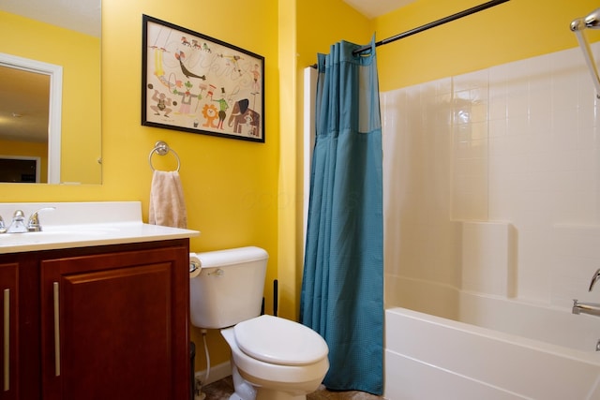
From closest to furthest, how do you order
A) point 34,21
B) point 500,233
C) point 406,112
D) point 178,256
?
point 178,256, point 34,21, point 500,233, point 406,112

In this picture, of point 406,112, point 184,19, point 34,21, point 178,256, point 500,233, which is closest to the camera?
point 178,256

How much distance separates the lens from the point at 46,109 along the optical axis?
1323 millimetres

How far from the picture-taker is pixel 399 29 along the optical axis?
255 cm

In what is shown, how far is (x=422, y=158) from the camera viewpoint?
234cm

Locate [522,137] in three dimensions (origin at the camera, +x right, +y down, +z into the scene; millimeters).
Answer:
(1356, -383, 1959)

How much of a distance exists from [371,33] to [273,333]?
2.49 m

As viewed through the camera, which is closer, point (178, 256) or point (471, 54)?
point (178, 256)

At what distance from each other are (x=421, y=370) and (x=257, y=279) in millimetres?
897

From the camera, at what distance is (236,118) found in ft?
6.16

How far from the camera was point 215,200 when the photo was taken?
5.90 feet

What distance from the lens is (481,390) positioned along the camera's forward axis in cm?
135

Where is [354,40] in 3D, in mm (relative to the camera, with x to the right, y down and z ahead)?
(427, -1241, 2504)

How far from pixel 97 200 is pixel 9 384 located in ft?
2.51

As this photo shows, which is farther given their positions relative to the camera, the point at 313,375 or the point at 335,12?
the point at 335,12

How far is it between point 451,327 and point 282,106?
1.55 m

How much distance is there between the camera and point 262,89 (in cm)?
200

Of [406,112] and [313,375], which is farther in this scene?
[406,112]

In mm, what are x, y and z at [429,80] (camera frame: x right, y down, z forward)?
(967, -894, 2395)

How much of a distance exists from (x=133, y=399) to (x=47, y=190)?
0.88m

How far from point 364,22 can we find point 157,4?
5.56 ft

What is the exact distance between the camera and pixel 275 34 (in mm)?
2096

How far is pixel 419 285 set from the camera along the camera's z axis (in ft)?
7.50
